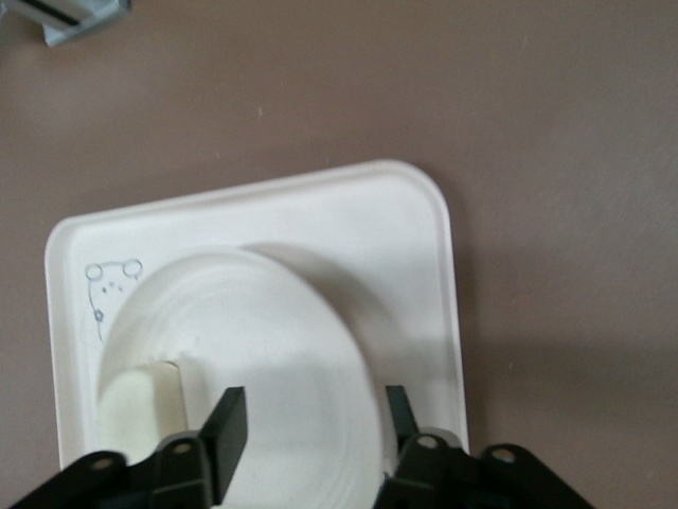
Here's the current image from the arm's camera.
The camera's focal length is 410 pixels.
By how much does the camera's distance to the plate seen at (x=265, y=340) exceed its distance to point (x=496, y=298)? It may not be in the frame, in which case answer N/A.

Close to 45 mm.

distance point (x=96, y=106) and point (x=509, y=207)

Looks like 311 mm.

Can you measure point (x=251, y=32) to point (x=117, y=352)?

approx 237 mm

